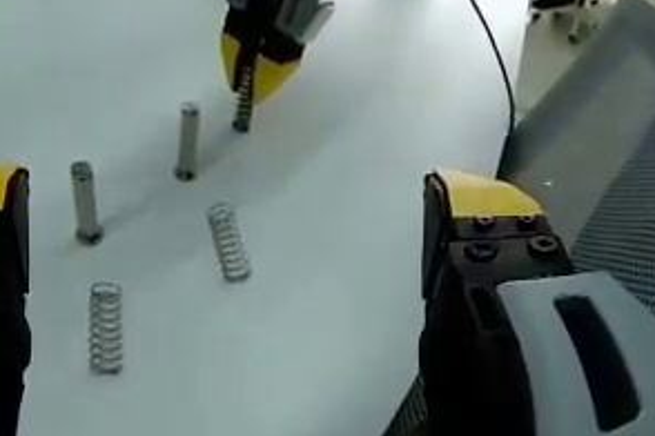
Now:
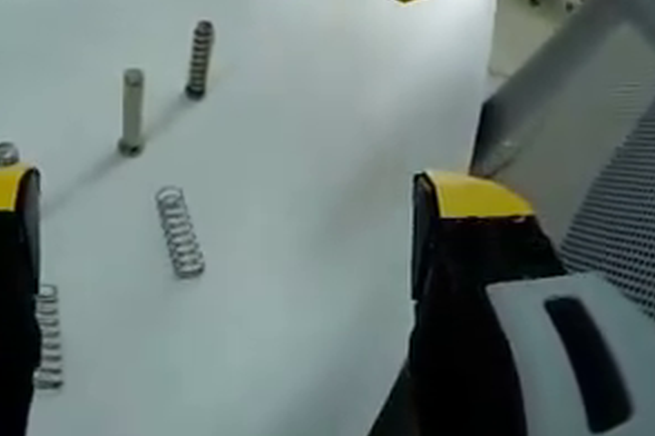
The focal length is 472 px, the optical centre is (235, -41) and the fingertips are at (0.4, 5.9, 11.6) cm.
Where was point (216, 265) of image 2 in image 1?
[262, 271]
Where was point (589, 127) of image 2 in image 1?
[598, 148]
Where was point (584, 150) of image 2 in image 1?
[593, 169]
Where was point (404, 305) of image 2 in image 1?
[418, 306]
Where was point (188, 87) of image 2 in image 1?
[234, 123]
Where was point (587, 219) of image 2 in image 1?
[593, 232]
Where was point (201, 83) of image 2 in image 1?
[246, 120]
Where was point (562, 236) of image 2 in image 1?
[571, 243]
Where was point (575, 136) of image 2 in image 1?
[586, 157]
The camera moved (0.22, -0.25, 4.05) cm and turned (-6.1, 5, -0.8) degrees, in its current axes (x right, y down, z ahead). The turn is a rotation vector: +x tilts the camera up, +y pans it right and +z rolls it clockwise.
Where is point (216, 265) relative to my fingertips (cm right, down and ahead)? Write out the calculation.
Match in image 1: (262, 271)
Lens distortion: too large to triangulate
Depth ≈ 20.2 cm
Right of the camera ≈ -0.9 cm
Down from the camera ≈ 15.5 cm
Offset = (right, down, depth) - fingertips = (-0.9, 15.5, 20.2) - (0.4, 5.9, 11.6) = (-1.3, 9.6, 8.6) cm
If I closed now, would that point be between the fingertips? no
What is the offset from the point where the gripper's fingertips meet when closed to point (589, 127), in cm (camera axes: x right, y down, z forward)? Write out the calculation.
Match in image 1: (598, 148)
Lens distortion: too large to triangulate
Depth ≈ 23.3 cm
Right of the camera ≈ 23.6 cm
Down from the camera ≈ 11.2 cm
Offset = (right, down, depth) - fingertips = (23.6, 11.2, 23.3) - (0.4, 5.9, 11.6) = (23.2, 5.3, 11.7) cm
If I closed now, would that point be between the fingertips? no
